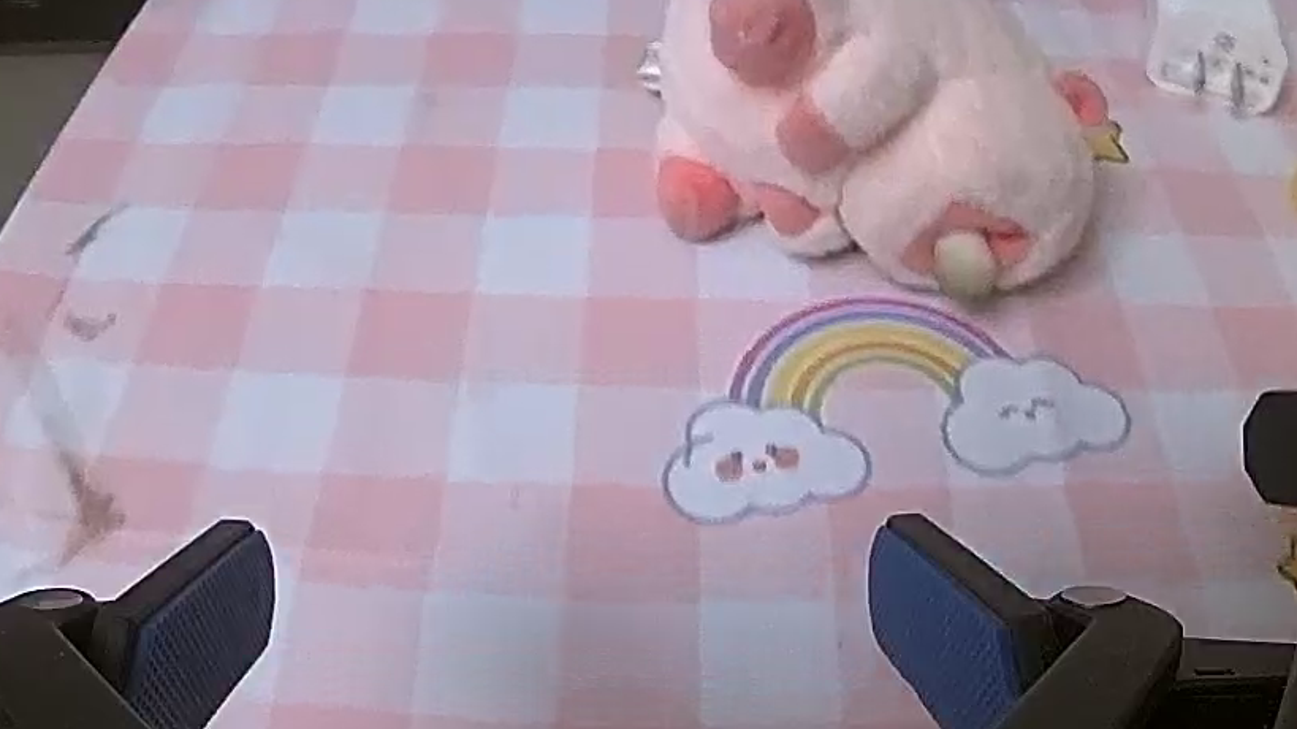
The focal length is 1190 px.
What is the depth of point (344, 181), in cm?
31.6
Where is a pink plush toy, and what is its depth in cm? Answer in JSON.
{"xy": [849, 92], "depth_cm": 24.3}
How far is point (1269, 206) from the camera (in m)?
0.30
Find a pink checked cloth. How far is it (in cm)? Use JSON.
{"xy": [338, 270], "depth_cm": 29.2}
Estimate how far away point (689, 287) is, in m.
0.29
